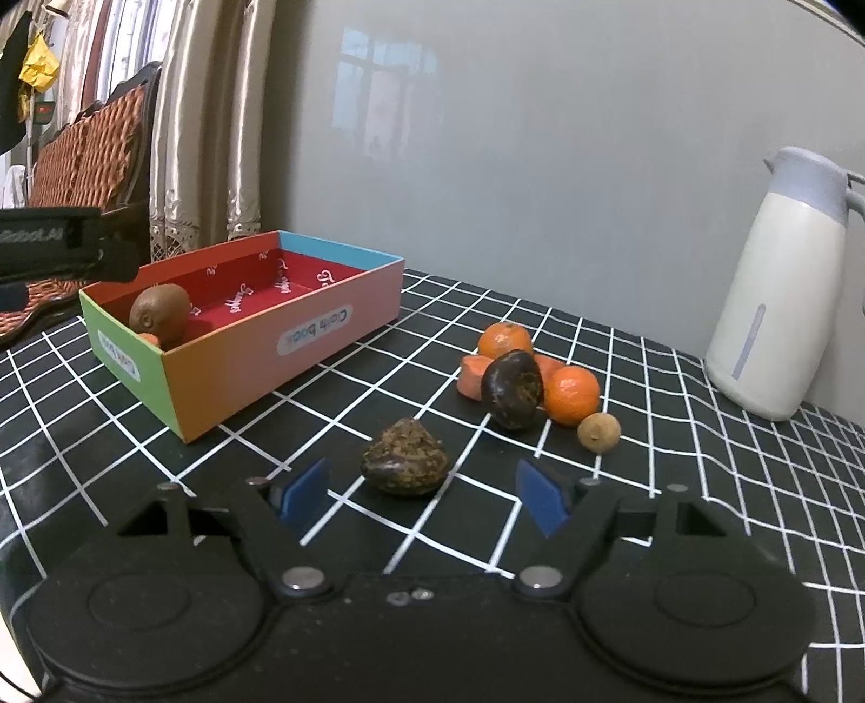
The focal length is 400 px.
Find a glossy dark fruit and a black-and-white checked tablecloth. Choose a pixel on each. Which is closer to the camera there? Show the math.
Glossy dark fruit: pixel (513, 388), depth ~ 23.7 cm
Black-and-white checked tablecloth: pixel (108, 433), depth ~ 18.5 cm
Depths: 18.5 < 23.7
Closer to the camera: black-and-white checked tablecloth
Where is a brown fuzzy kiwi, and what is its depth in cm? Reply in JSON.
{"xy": [160, 317], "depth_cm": 24.6}
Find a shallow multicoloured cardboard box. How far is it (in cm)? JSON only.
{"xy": [281, 346], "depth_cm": 23.9}
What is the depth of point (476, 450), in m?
0.23
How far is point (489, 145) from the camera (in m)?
0.45
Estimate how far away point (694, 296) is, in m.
0.40
